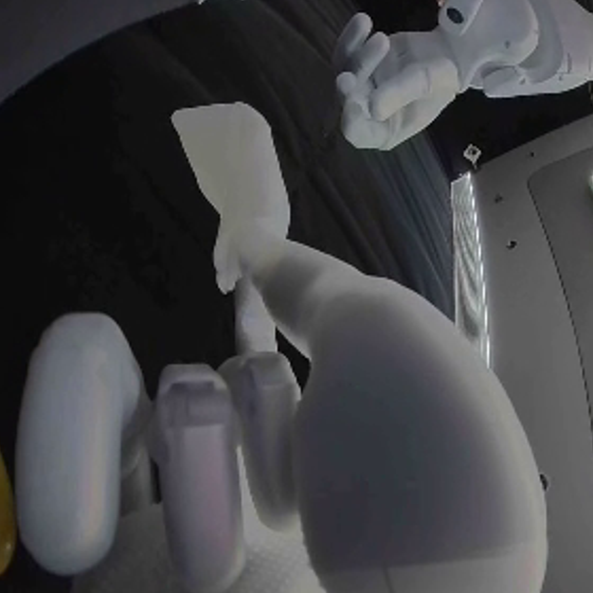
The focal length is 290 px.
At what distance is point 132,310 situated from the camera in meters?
0.471

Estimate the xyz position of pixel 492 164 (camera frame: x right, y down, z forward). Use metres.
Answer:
(1.824, -1.059, 2.220)

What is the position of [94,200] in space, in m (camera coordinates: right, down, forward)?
(-0.385, -0.157, 0.459)

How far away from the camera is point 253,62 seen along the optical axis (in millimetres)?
878

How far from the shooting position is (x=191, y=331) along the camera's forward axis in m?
0.548

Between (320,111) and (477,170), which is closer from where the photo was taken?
(320,111)

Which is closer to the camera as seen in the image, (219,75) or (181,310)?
(181,310)

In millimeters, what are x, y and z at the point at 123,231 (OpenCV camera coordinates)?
(-332, -107, 490)

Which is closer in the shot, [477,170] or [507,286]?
[507,286]

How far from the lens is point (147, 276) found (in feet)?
1.661

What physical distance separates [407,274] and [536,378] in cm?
84.3

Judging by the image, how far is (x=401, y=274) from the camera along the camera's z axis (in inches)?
50.33

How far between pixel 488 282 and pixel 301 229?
61.63 inches

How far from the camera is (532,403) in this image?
3.580ft

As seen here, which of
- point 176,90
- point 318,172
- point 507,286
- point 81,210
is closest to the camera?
point 81,210

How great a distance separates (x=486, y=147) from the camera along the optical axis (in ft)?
7.315

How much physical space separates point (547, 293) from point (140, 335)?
1.937 m

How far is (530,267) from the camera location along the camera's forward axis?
4.777 ft

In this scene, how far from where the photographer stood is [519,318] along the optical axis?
137.8cm

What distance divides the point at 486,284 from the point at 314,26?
1.689 metres

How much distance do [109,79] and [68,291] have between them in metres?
0.418

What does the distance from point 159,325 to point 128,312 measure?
0.064 metres

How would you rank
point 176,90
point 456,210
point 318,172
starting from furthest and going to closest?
1. point 456,210
2. point 318,172
3. point 176,90
